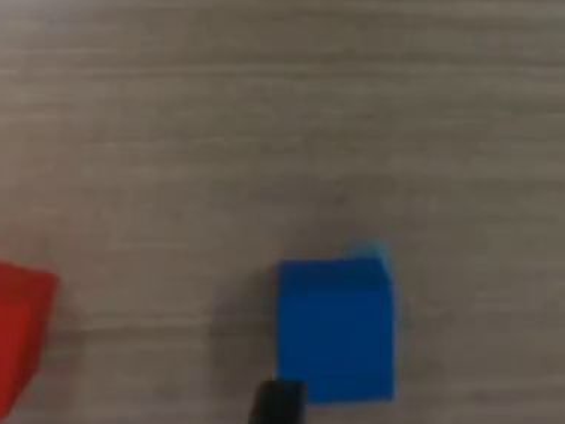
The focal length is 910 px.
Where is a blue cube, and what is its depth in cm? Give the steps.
Pixel: (335, 305)
Endpoints: (335, 260), (335, 402)
Size in pixels = 402 − 260 = 142 px
Physical size ≈ 3.4 cm
Distance from the camera = focal length × physical size / size in pixels = 910 × 3.4 / 142 = 21.8 cm
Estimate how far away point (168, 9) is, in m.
0.218
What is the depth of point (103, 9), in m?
0.217
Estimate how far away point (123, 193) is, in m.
0.220
